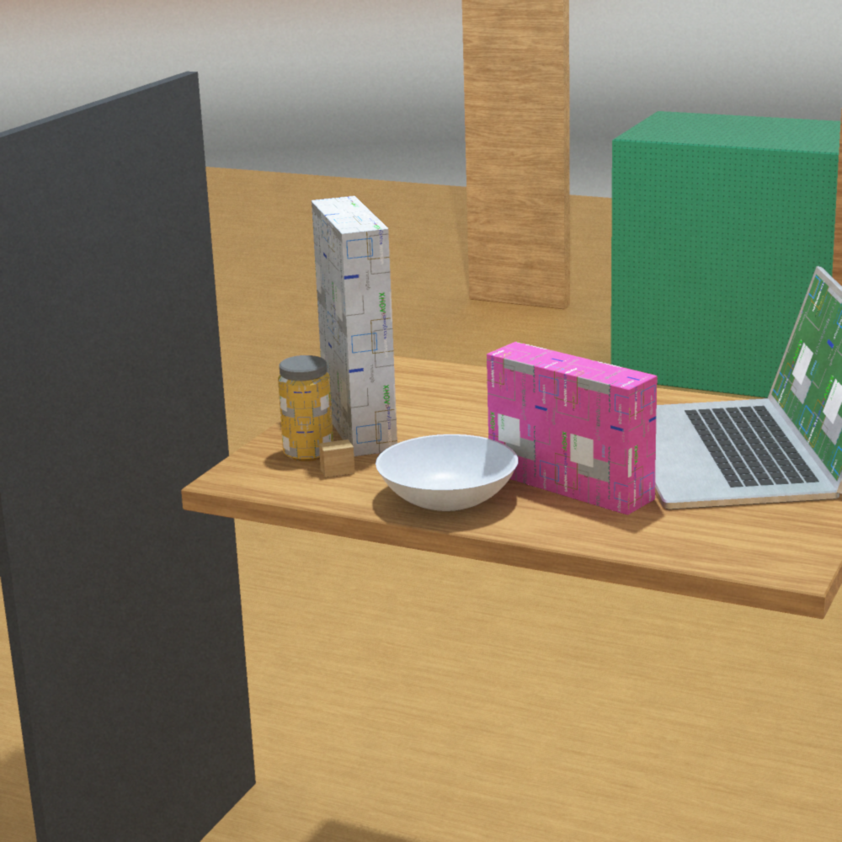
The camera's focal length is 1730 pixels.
- How far is it from the point at (509, 177) over to the box at pixel (356, 322), in centimetres? Roughly is fine.
- 340cm
- In this image, which is closer: the point at (769, 380) or the jar at pixel (305, 407)?
- The jar at pixel (305, 407)
- Which sits closer to the camera, the point at (148, 615) or the laptop at pixel (764, 433), in this frame?
- The laptop at pixel (764, 433)
